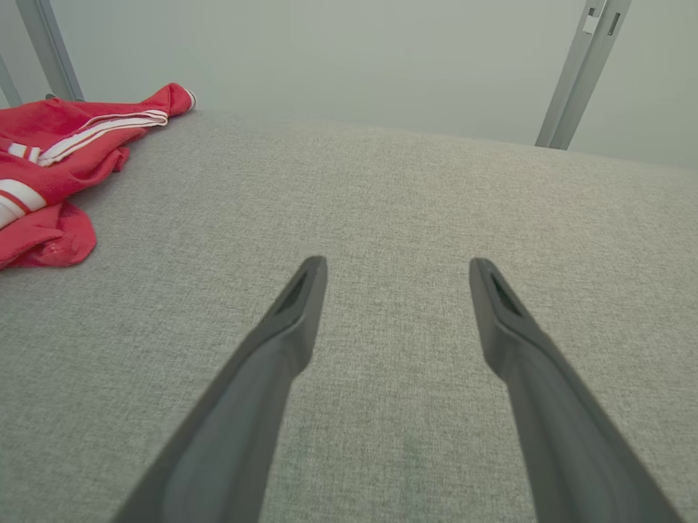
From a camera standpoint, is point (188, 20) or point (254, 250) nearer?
point (254, 250)

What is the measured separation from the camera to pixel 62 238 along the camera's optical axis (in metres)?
0.222

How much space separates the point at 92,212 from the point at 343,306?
0.204 meters

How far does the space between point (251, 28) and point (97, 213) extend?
539 mm

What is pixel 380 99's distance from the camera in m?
0.684

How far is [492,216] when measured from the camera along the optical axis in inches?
10.59

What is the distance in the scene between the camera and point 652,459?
148 mm

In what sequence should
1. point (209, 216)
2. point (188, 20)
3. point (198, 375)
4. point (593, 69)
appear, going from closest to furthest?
point (198, 375) → point (209, 216) → point (593, 69) → point (188, 20)

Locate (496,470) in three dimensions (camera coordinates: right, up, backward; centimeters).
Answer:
(6.4, -9.0, -14.9)

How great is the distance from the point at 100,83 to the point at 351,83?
534mm

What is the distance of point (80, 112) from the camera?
38.4 centimetres

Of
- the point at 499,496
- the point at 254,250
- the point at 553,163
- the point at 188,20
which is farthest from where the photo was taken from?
the point at 188,20

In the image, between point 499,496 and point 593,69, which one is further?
point 593,69

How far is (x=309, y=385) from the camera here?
0.571 feet

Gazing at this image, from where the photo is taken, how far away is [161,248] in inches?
9.38

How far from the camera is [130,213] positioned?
0.267 metres

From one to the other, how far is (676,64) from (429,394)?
0.783 m

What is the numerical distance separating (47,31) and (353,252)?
0.865 metres

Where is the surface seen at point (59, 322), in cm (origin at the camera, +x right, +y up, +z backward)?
(-15.4, -3.3, -19.8)

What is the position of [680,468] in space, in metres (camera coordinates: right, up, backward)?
(0.151, -0.096, -0.145)

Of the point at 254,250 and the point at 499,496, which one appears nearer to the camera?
the point at 499,496

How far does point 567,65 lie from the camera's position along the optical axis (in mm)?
586
